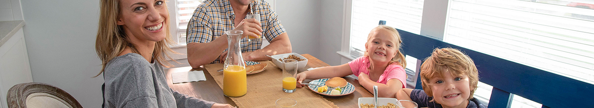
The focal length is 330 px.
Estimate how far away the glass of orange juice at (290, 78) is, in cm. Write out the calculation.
Opposite edges: (290, 59), (289, 92)
True size ~ 13.3 cm
Apparent size = sqrt((290 - 289)**2 + (92 - 59)**2) = 33 px
Distance from the camera = focal length * true size / apparent size = 330 * 13.3 / 33 = 133.0 cm
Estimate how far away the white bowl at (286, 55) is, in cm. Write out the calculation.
Opposite edges: (271, 60), (308, 60)
True size ~ 18.6 cm
Apparent size = 308 - 271 = 37 px
Distance from the camera = focal length * true size / apparent size = 330 * 18.6 / 37 = 165.9 cm
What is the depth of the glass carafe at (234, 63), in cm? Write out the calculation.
Opposite edges: (235, 30), (234, 97)
True size ~ 24.8 cm
Apparent size = sqrt((235 - 234)**2 + (97 - 30)**2) = 67 px
Distance from the camera = focal length * true size / apparent size = 330 * 24.8 / 67 = 122.1 cm
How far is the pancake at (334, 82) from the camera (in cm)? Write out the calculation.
Opposite edges: (325, 82), (347, 82)
True size ~ 9.4 cm
Apparent size = 347 - 325 = 22 px
Distance from the camera = focal length * true size / apparent size = 330 * 9.4 / 22 = 141.0 cm
